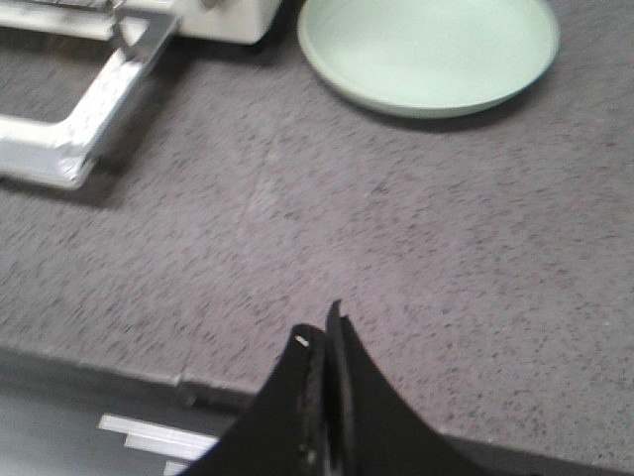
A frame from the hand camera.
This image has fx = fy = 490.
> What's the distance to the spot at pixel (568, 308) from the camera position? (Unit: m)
0.275 m
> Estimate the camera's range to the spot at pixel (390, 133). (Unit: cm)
35.8 cm
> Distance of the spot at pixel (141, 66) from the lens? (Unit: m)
0.339 m
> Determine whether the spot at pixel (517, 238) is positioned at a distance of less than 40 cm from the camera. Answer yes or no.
yes
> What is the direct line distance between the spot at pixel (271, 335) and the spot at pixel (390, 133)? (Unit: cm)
17.5 cm
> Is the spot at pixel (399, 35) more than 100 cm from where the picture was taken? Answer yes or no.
no
